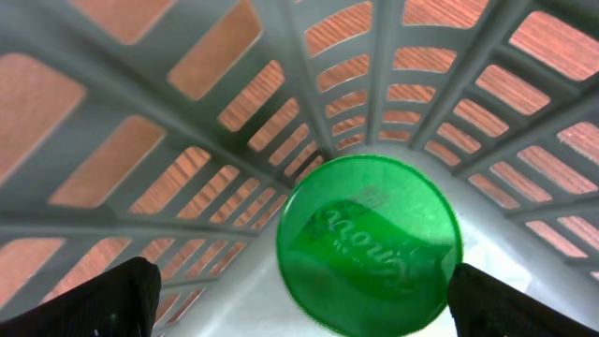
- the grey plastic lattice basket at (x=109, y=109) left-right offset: Left by 3.8 centimetres.
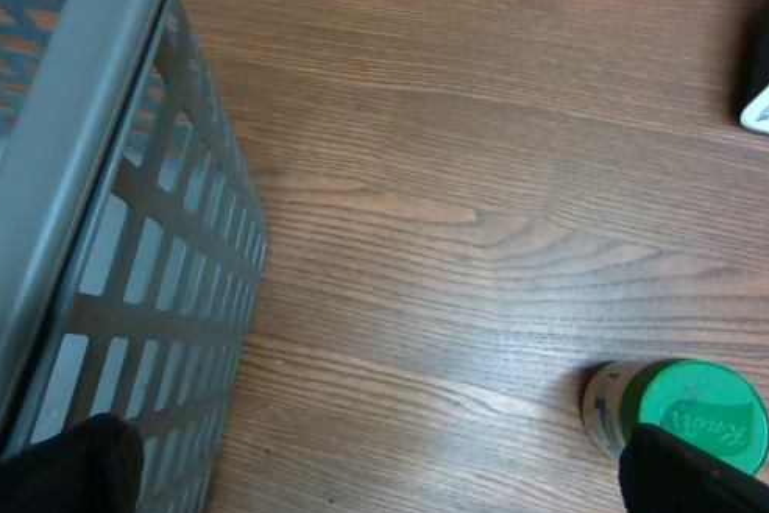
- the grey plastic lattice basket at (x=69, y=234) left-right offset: Left by 5.0 centimetres.
